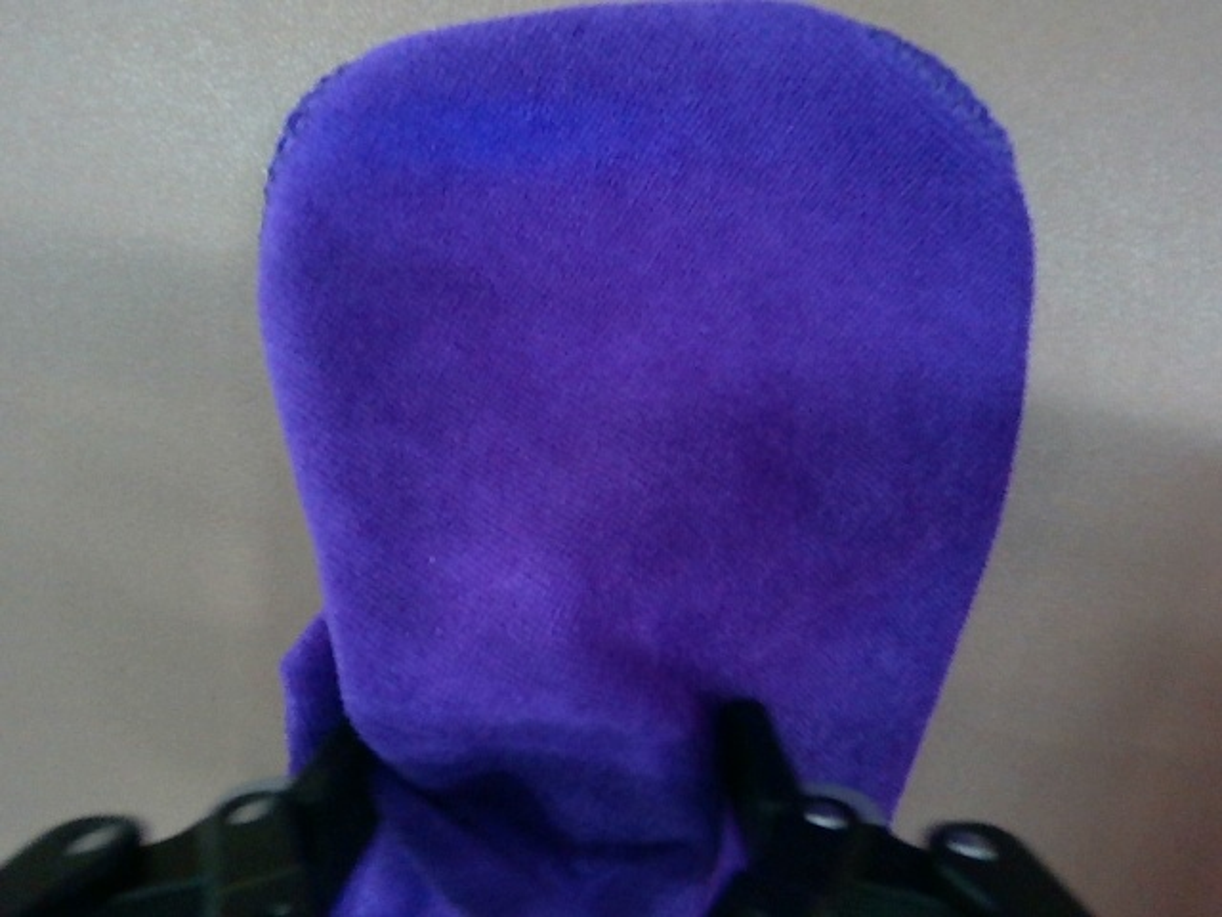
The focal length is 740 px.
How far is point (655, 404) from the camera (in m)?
0.13
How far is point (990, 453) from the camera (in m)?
0.14
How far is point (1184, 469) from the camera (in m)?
0.14
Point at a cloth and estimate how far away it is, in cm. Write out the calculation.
Position in the image: (646, 291)
Endpoints: (293, 459), (1011, 459)
Apparent size = 1011 - 293 = 718 px
True size ≈ 12.6 cm
Distance from the camera = focal length * true size / apparent size = 740 * 12.6 / 718 = 13.0 cm
